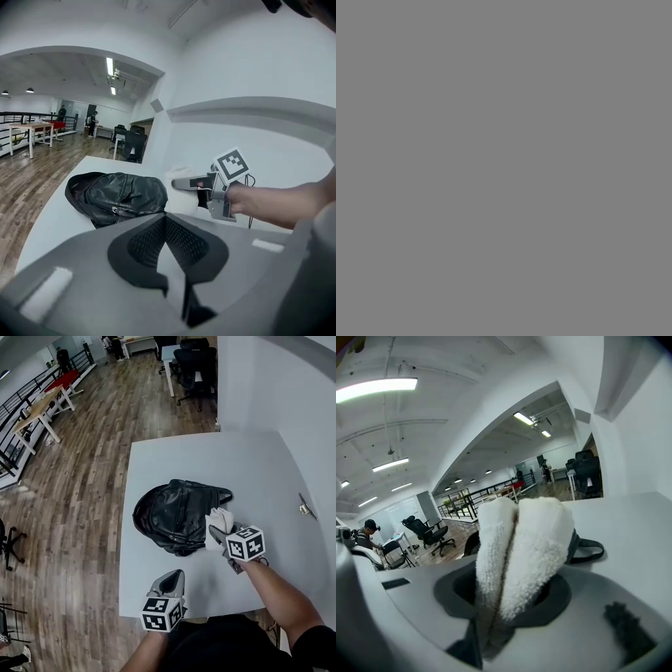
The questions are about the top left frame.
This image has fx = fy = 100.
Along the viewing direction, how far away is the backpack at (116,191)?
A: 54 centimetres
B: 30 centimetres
B
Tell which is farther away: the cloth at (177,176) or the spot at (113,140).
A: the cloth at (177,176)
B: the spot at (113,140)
B
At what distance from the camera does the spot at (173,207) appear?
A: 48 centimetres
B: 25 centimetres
B
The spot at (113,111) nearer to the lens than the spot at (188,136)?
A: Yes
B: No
B
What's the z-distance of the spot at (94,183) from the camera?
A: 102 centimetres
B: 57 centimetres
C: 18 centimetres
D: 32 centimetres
D
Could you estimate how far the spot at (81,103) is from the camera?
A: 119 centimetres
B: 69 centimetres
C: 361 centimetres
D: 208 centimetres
C
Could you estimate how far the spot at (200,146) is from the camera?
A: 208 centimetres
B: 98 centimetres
B
